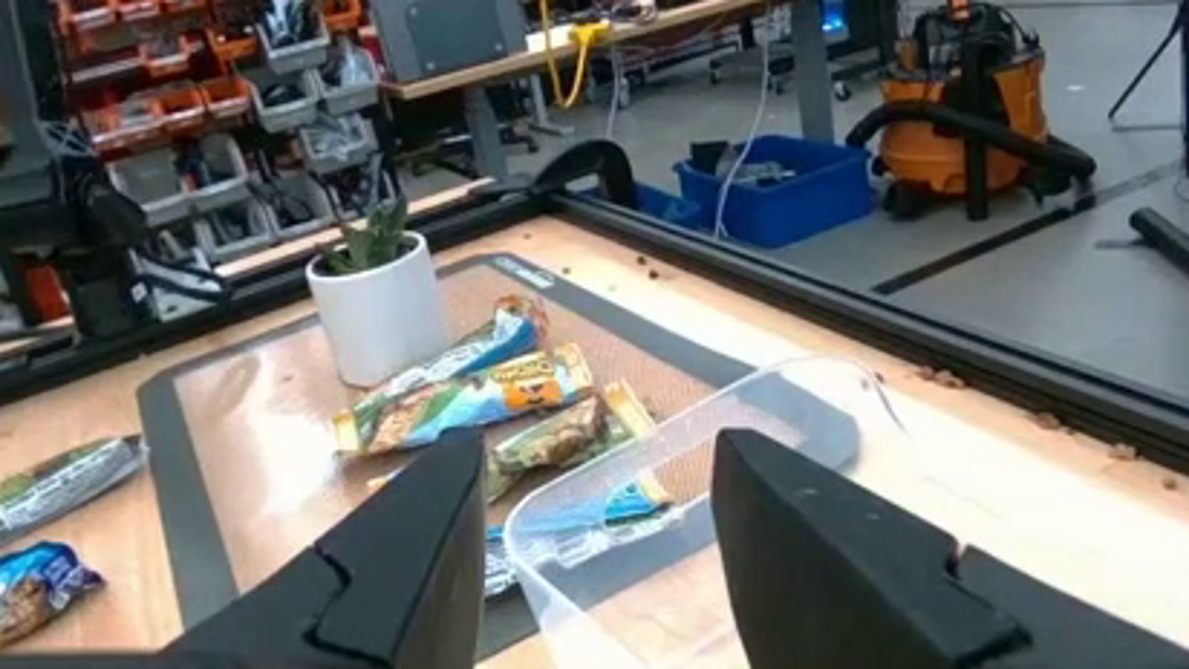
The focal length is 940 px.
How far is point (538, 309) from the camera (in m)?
0.607
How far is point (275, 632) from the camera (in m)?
0.060
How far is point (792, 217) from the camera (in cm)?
276.2
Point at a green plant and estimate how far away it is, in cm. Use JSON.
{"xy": [376, 243], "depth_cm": 56.4}
